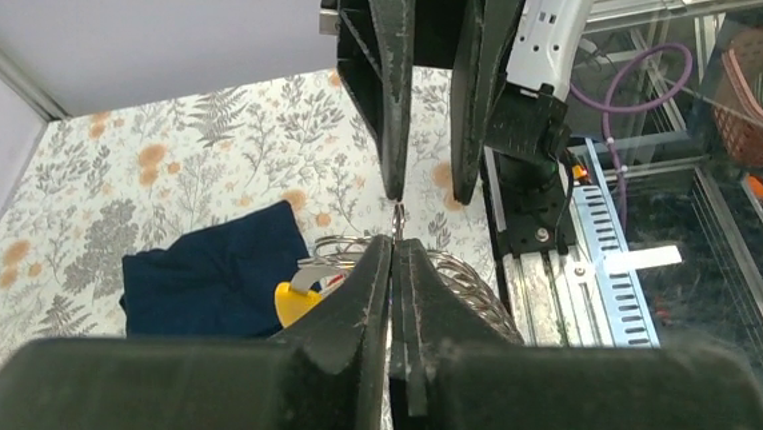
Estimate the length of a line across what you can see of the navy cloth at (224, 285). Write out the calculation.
Physical size ≈ 19.9 cm
Edges: (127, 319), (296, 261)
Size in the image = sqrt((296 - 127)^2 + (319 - 261)^2) = 179 px
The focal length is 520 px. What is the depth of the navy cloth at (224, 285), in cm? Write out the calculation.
Depth = focal length * physical size / size in the image = 520 * 19.9 / 179 = 57.8 cm
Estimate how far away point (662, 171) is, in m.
0.585
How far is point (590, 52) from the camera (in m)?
0.724
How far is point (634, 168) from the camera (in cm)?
59.5
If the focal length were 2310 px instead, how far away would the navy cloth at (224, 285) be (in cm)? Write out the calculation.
Depth = focal length * physical size / size in the image = 2310 * 19.9 / 179 = 256.8 cm
